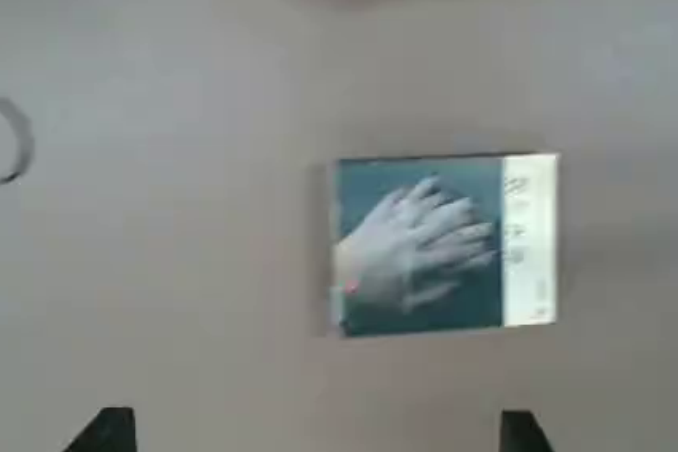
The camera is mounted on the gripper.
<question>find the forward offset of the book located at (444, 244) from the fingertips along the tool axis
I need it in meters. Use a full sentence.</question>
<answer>The fingertips would come level with the book located at (444, 244) after a forward move of 0.423 meters.</answer>
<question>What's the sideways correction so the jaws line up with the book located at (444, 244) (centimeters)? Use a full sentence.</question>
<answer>Measured sideways from the fingers, the position of the book located at (444, 244) is 8.5 centimeters right.</answer>
